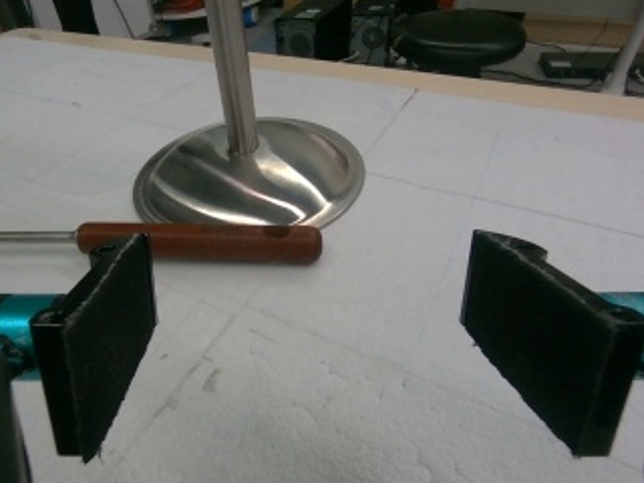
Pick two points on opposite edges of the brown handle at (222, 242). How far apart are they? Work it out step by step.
Actual span ≈ 12.2 cm
Endpoints: (77, 239), (320, 245)
Span in pixels = sqrt((320 - 77)^2 + (245 - 239)^2) = 243 px
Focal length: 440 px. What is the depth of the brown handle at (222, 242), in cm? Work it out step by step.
Distance from the camera = focal length * actual span / span in pixels = 440 * 12.2 / 243 = 22.1 cm
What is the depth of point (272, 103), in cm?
35.7
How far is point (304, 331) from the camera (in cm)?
18.5
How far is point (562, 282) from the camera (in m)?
0.07
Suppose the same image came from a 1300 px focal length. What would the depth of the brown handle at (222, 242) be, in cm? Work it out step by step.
Distance from the camera = focal length * actual span / span in pixels = 1300 * 12.2 / 243 = 65.3 cm
